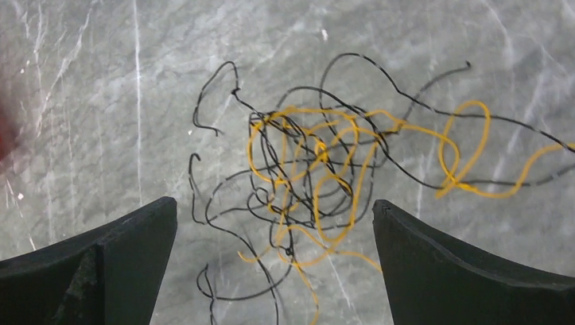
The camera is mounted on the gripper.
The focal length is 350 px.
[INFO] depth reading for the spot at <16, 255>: 14 inches
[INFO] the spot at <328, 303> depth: 11 inches
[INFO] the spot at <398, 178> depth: 10 inches
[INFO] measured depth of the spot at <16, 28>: 12 inches
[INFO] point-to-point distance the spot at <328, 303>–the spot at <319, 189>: 4 inches
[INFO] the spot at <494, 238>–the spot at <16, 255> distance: 17 inches
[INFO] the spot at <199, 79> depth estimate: 11 inches
